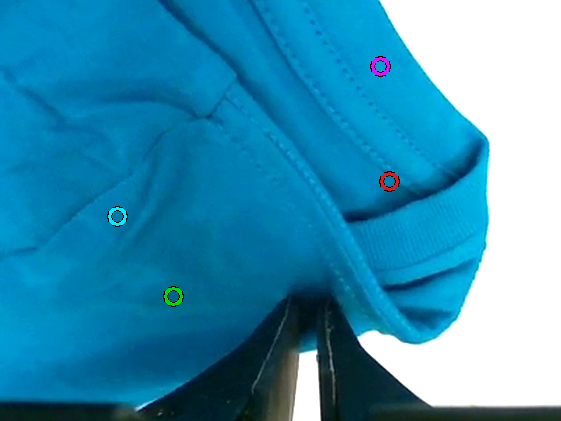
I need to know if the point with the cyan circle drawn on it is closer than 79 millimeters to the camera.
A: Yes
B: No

B: No

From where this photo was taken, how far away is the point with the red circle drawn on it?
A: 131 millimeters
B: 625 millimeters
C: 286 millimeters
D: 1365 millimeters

A: 131 millimeters

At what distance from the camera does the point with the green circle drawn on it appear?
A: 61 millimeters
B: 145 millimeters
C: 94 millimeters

B: 145 millimeters

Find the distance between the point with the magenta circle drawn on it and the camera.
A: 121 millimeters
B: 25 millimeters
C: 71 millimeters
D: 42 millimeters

A: 121 millimeters

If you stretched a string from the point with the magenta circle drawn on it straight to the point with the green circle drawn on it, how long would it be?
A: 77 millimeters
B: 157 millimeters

A: 77 millimeters

